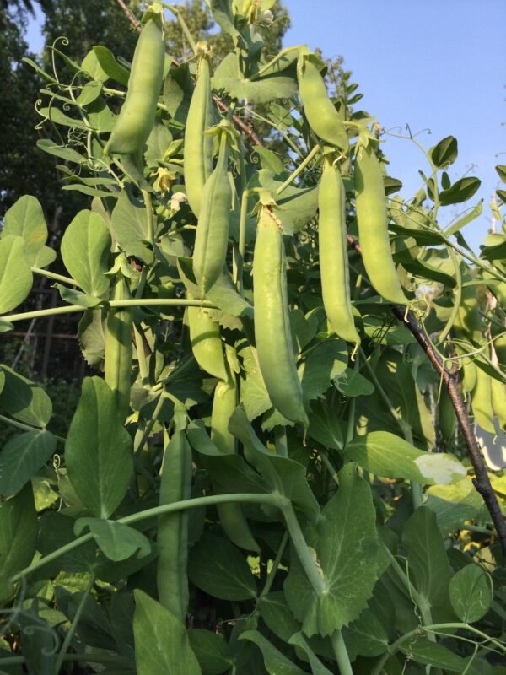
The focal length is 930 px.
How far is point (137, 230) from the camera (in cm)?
41.9
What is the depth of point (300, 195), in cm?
37.6
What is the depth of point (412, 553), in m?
0.387
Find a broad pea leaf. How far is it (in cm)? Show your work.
Location: (338, 559)
Edge pixels: (318, 632), (355, 467)
Apparent size = √((355 - 318)² + (632 - 467)²) = 169 px
Actual size ≈ 6.3 cm
Distance from the camera = focal length · actual size / apparent size = 930 · 6.3 / 169 = 34.7 cm
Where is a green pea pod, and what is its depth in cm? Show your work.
Location: (275, 320)
Edge pixels: (261, 208), (287, 418)
Apparent size = √((287 - 261)² + (418 - 208)²) = 212 px
Actual size ≈ 7.4 cm
Distance from the camera = focal length · actual size / apparent size = 930 · 7.4 / 212 = 32.5 cm
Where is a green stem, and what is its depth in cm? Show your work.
Location: (157, 513)
Edge pixels: (13, 576), (283, 498)
Apparent size = √((283 - 13)² + (576 - 498)²) = 281 px
Actual size ≈ 10.1 cm
Distance from the camera = focal length · actual size / apparent size = 930 · 10.1 / 281 = 33.4 cm
